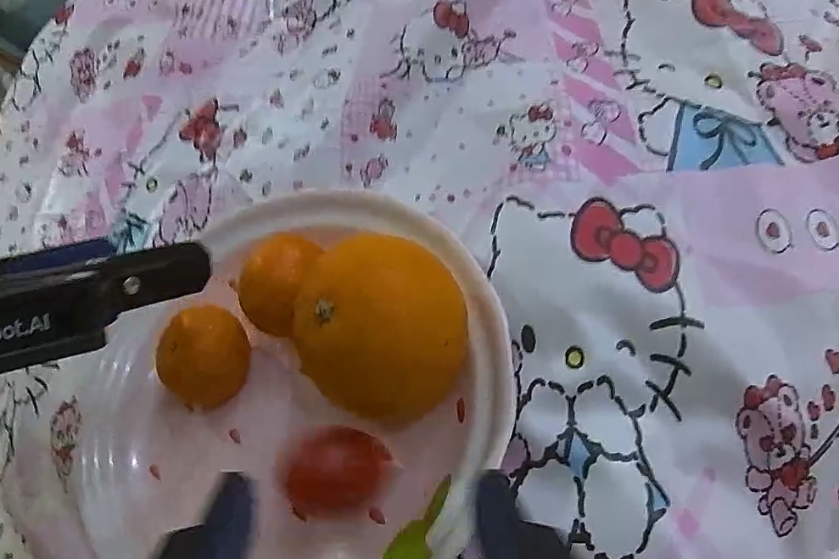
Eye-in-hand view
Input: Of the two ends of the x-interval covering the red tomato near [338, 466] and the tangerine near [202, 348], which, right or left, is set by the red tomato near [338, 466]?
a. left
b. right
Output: b.
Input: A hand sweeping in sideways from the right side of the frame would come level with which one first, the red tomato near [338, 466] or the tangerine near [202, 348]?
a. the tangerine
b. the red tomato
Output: b.
